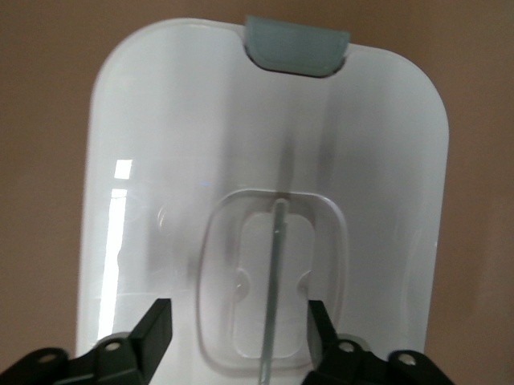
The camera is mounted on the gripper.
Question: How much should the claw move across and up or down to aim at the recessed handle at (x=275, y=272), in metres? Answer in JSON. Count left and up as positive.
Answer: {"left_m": -0.021, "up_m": 0.008}

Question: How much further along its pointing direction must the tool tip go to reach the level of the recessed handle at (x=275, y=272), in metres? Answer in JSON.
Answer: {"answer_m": 0.044}

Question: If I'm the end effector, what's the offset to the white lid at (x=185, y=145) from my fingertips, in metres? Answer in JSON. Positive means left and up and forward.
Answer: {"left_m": 0.035, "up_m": 0.090, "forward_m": 0.033}

